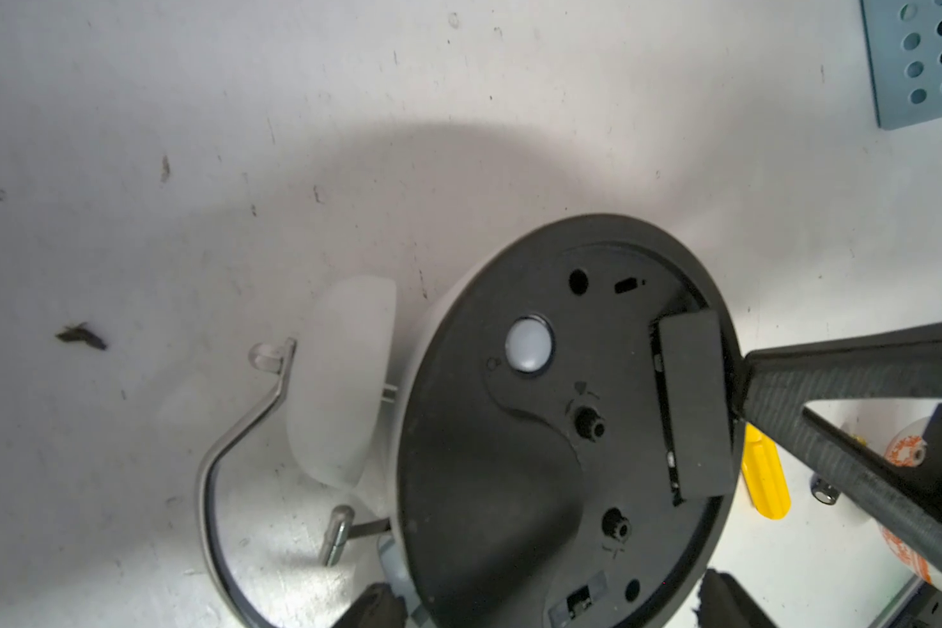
### What distance separates the rectangular hatch from the camera, in inches? Reply in plain English.
Close to 5.1 inches.

### Need the rectangular hatch's length. (Unit: inches) Reply in plain English.
It's about 2.1 inches long.

### open gripper how much for the rectangular hatch, in inches? Reply in plain English.
Looks like 0.7 inches.

